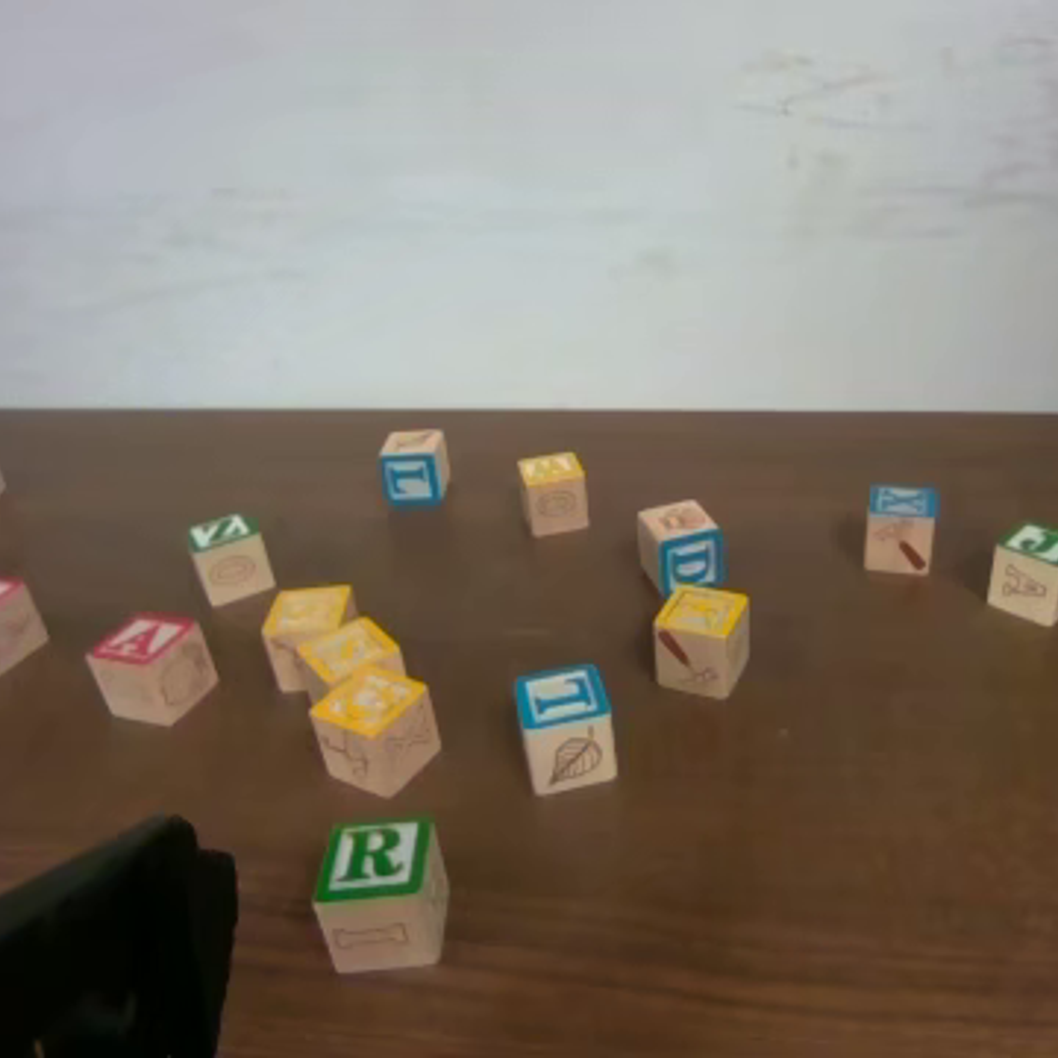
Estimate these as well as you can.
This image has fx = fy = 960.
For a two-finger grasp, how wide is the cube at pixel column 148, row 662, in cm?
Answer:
about 4.4 cm
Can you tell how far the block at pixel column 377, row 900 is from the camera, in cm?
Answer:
about 26.7 cm
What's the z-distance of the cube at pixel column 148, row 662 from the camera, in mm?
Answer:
about 367 mm
